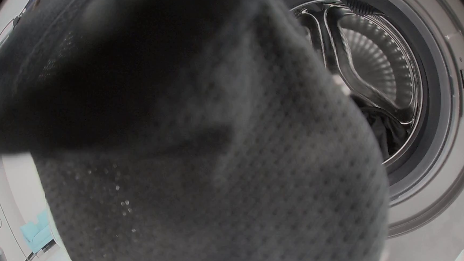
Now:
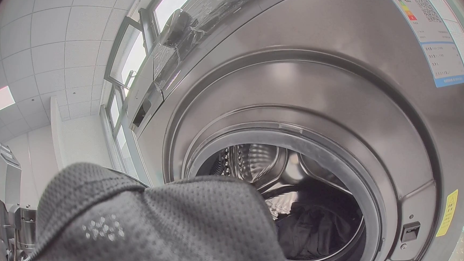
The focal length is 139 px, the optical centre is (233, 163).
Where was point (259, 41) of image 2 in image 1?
out of view
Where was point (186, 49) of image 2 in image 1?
out of view
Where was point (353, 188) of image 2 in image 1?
moved
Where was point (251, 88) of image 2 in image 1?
out of view
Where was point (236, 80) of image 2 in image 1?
out of view
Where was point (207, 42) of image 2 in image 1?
out of view
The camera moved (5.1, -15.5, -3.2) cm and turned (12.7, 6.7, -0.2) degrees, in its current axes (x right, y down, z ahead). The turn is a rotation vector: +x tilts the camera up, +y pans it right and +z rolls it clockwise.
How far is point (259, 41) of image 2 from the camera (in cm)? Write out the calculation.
In image 1: out of view, so can't triangulate
Depth by eye ≈ 10.2 cm
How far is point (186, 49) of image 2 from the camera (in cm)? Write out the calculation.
In image 1: out of view, so can't triangulate
Depth by eye ≈ 14.1 cm
